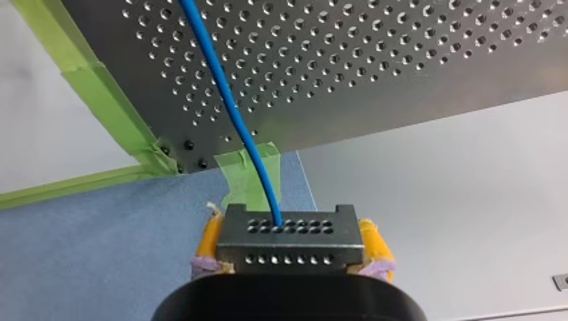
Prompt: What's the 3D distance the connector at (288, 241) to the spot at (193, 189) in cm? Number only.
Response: 44.6

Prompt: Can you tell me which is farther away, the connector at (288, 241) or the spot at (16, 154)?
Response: spot at (16, 154)

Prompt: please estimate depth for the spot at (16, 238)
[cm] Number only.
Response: 58.0

